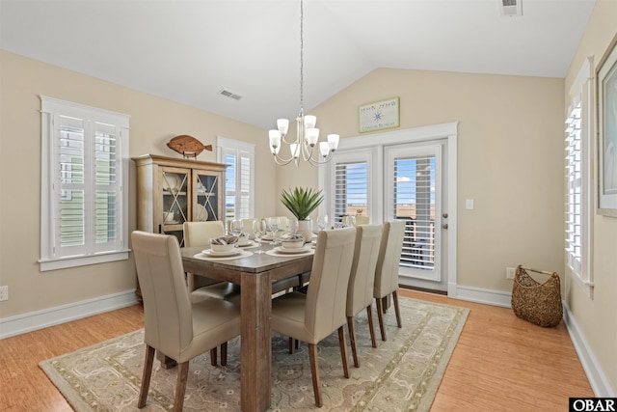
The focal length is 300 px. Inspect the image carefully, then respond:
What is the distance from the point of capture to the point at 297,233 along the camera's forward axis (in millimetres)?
2250

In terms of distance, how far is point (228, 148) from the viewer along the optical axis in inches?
176

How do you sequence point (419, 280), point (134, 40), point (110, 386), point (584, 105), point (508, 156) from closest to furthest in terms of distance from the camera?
point (110, 386) → point (584, 105) → point (134, 40) → point (508, 156) → point (419, 280)

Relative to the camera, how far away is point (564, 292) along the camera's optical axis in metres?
3.01

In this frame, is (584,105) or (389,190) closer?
(584,105)

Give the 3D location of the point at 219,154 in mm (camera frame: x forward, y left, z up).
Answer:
(4320, 1283, 735)

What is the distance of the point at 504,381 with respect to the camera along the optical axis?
1954 mm

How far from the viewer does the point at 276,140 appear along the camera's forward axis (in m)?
2.81

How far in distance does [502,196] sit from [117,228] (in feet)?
14.0

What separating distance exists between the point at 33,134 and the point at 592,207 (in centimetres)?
450

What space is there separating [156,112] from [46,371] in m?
2.74

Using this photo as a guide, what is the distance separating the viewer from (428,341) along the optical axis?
252 centimetres

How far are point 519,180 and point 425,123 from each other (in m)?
1.25

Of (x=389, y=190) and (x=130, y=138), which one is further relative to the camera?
(x=389, y=190)

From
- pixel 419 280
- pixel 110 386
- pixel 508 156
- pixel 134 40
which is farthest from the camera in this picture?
pixel 419 280

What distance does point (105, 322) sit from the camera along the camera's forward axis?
9.51 feet

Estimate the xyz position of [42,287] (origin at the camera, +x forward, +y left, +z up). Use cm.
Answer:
(278, 246, -75)

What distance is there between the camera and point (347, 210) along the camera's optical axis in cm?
463

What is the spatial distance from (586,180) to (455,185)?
4.91ft

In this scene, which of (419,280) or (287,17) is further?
(419,280)

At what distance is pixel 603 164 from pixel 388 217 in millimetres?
2553

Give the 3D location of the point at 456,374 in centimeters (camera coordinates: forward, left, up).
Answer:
(203, -100, -114)

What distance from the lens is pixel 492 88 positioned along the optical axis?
3.39 m
